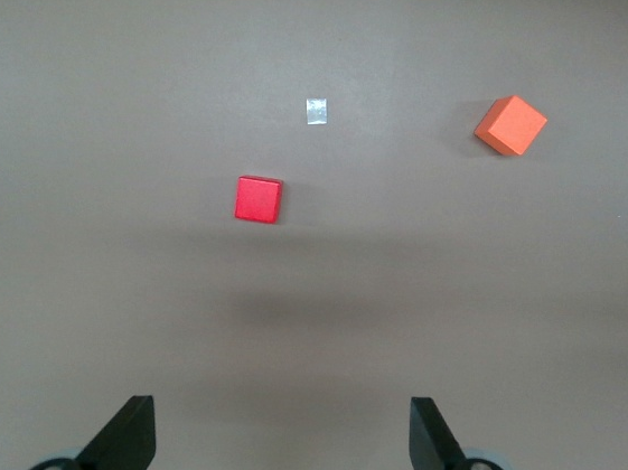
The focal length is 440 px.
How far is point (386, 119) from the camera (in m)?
0.54
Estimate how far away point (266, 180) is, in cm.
50.8
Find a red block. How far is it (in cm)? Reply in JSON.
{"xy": [259, 193], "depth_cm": 50.6}
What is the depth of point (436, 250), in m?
0.57
